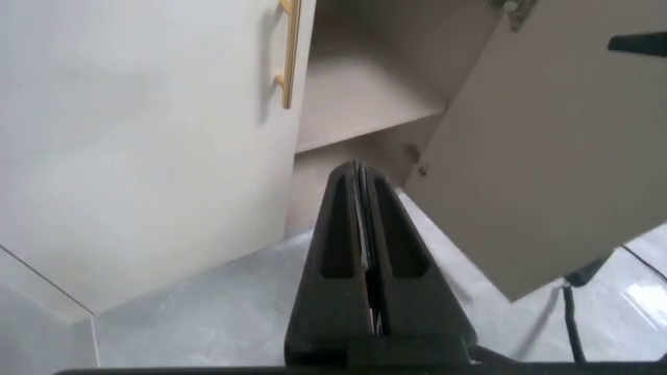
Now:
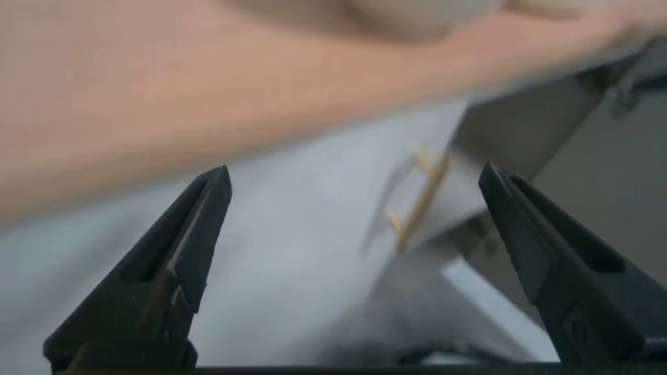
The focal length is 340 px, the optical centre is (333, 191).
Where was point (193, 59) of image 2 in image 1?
out of view
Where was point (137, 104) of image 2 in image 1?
out of view
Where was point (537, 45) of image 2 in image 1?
out of view
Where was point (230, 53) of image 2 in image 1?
out of view
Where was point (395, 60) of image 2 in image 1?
out of view
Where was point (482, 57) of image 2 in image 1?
out of view
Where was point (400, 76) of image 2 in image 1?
out of view
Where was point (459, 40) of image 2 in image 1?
out of view
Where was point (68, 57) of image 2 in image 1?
out of view
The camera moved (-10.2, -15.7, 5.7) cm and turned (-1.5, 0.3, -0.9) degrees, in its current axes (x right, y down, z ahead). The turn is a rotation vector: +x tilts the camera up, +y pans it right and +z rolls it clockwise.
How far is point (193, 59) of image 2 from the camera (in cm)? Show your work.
Match in image 1: out of view, so can't triangulate
Depth ≈ 15.2 cm
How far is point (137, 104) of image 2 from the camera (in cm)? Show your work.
Match in image 1: out of view, so can't triangulate
Depth ≈ 13.5 cm
